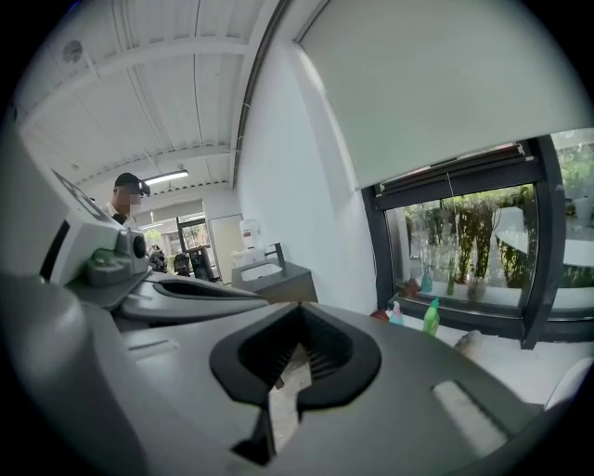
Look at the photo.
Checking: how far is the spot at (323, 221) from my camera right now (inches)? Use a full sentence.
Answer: The distance from the camera to the spot at (323, 221) is 25.6 inches.
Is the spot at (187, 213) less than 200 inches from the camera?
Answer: yes
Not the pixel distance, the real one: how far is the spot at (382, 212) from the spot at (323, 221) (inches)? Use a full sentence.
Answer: The actual distance between the spot at (382, 212) and the spot at (323, 221) is close to 13.8 inches.
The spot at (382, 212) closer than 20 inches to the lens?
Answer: no
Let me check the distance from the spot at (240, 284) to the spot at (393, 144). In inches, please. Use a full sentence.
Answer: A straight line from the spot at (240, 284) to the spot at (393, 144) would be 42.8 inches long.
